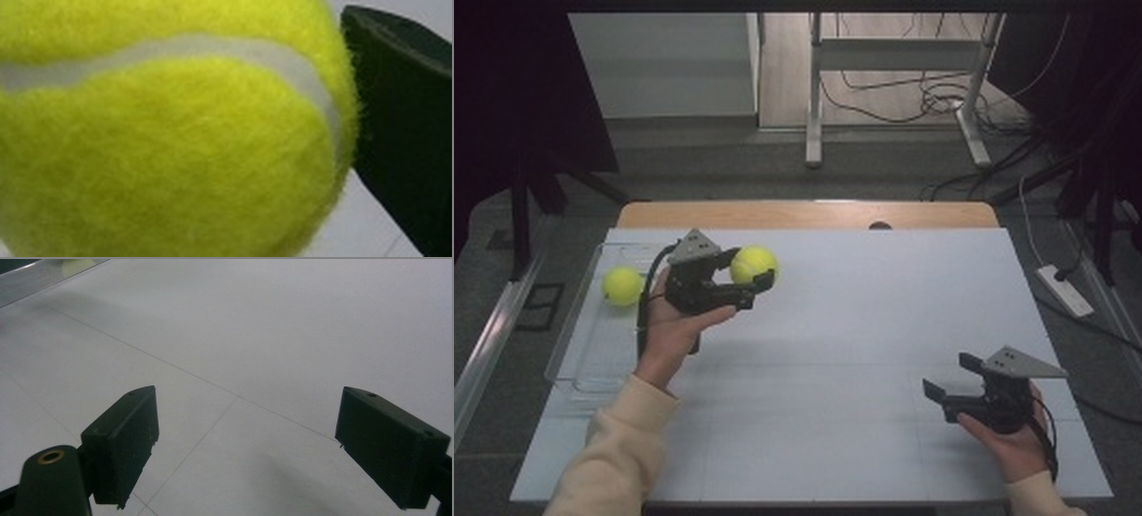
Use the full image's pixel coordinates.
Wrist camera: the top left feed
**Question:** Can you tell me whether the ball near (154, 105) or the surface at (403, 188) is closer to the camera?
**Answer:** The ball near (154, 105).

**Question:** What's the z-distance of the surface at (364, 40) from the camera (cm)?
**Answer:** 11 cm.

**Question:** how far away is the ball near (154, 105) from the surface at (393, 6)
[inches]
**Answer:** 18 in.

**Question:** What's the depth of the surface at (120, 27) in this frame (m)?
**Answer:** 0.08 m.

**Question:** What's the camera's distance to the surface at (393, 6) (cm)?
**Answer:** 49 cm.

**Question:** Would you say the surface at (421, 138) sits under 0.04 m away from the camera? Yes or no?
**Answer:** No.

